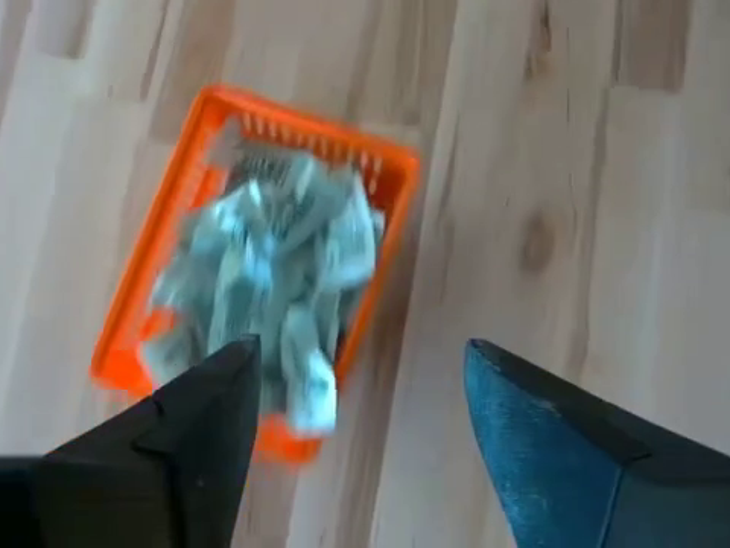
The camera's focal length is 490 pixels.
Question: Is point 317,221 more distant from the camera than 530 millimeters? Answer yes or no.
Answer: no

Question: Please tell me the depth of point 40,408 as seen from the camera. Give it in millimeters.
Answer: Roughly 269 millimeters.

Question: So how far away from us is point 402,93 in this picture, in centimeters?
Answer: Depth: 28.9 centimeters.

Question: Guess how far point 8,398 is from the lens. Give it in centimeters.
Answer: I'd estimate 26.9 centimeters.

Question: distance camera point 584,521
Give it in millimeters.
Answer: Roughly 69 millimeters.

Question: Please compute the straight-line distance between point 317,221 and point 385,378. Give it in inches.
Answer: Approximately 3.8 inches.

